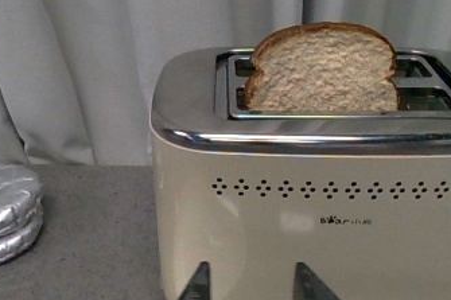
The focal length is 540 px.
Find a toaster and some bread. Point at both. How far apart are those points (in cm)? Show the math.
Toaster: pixel (345, 203), depth ≈ 32.6 cm
Bread: pixel (323, 70), depth ≈ 34.1 cm
Difference across the image ≈ 8.4 cm
Depth difference = 34.1 − 32.6 = 1.5 cm
Total distance = √(difference across the image² + depth difference²) = √(8.4² + 1.5²) = 8.5 cm
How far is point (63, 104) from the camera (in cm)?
58.6
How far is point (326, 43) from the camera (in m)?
0.338
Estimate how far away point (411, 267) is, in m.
0.355
